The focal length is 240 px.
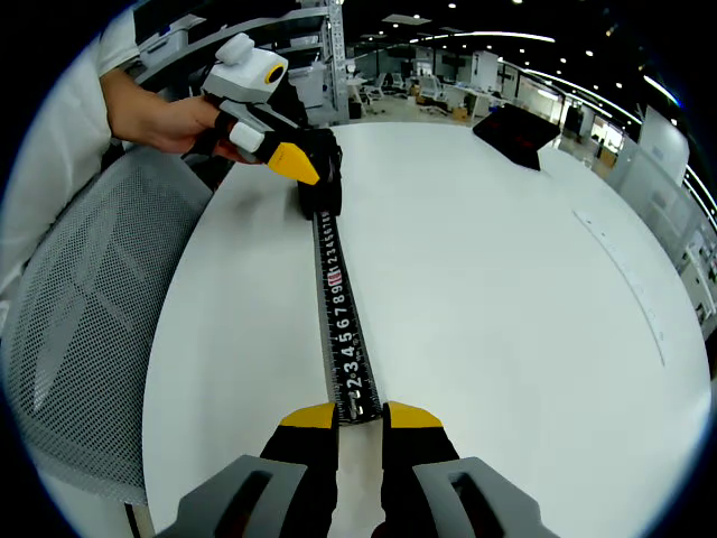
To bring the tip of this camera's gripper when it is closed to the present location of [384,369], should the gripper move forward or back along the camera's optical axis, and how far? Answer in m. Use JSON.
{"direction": "forward", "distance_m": 0.020}

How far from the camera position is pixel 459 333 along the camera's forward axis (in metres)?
0.158

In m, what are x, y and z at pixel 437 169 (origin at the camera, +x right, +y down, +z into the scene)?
(0.113, -0.171, 0.311)

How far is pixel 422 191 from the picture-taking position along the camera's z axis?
271 millimetres

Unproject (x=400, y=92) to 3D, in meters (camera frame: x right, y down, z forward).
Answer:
(0.818, -4.054, 3.740)

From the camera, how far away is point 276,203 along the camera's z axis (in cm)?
26.8

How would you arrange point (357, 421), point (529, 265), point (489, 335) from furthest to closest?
point (529, 265), point (489, 335), point (357, 421)

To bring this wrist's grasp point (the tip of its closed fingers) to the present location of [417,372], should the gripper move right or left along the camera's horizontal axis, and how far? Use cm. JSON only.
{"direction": "right", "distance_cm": 3.2}

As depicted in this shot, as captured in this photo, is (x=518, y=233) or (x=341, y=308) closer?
(x=341, y=308)

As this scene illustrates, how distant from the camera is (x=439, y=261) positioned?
0.652 ft

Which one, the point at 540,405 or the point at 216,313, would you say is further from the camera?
the point at 216,313

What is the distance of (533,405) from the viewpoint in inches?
4.67

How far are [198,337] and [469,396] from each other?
208mm

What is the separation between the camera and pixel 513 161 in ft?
1.164

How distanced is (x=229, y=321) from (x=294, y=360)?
0.068 m

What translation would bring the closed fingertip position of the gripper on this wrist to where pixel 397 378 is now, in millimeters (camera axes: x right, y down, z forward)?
(18, -3, 16)

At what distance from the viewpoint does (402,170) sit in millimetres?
307

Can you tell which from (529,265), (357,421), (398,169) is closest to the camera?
(357,421)

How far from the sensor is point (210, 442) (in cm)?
11.0

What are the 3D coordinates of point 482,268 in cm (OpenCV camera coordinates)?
(10.8, -1.5, 19.3)

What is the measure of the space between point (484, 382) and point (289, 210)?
10.06 inches

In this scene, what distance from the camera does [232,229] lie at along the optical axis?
0.242 metres

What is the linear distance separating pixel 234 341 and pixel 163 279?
16.5 cm

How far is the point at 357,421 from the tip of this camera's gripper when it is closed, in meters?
0.021

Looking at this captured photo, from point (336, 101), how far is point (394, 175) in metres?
0.815

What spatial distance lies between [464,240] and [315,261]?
14.3 cm
